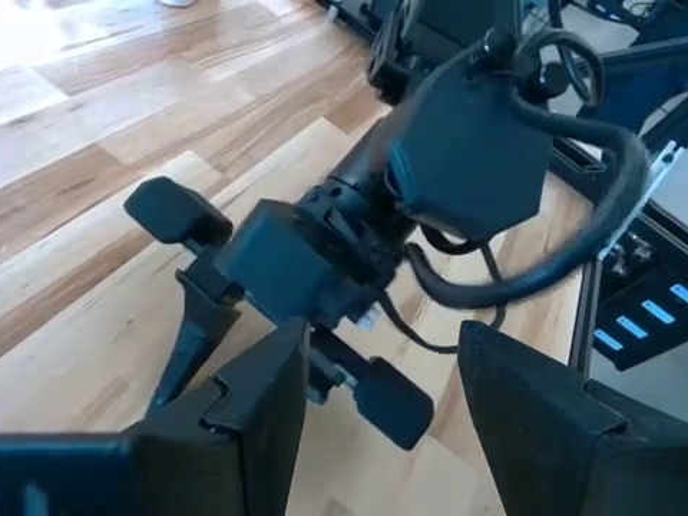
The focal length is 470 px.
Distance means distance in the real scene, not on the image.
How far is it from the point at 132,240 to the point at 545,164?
0.831 ft

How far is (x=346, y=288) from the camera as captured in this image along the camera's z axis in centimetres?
18.4

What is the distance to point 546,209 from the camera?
1.792 feet

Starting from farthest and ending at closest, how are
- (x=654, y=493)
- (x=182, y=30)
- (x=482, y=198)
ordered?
(x=182, y=30) → (x=482, y=198) → (x=654, y=493)

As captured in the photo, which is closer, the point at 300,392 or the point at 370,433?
the point at 300,392

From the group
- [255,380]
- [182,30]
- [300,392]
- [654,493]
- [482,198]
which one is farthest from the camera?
[182,30]

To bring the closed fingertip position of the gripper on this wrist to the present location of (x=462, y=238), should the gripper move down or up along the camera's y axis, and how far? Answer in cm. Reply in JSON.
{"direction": "up", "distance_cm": 2.7}

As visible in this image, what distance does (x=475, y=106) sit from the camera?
16.8cm

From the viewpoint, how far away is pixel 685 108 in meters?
0.50

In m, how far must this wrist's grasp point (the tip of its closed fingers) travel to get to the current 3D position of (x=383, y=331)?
0.24

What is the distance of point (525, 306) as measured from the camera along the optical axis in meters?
0.43

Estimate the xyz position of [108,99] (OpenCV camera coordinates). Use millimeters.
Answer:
(-186, -125, 368)

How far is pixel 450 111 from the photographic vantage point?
16.6 centimetres

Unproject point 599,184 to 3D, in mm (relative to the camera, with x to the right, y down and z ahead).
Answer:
(328, -95, 589)

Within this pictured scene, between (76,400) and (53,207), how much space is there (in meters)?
0.13

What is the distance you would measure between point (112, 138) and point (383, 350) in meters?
0.26

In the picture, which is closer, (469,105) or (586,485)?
(586,485)

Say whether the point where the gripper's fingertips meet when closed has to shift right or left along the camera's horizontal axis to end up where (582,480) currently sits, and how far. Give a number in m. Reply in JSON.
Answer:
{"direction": "right", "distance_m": 0.021}

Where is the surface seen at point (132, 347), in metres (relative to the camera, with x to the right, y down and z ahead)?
(-0.121, 0.052, 0.267)

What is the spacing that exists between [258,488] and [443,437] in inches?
10.88

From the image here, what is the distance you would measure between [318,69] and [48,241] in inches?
13.56

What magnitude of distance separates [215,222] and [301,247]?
8.7cm

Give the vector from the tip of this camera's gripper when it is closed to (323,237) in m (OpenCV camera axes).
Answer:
(-0.020, -0.029, 0.091)

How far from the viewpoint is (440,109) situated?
0.17 meters

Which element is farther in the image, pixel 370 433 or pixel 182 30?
pixel 182 30

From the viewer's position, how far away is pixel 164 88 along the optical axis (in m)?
0.40

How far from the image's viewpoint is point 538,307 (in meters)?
0.44
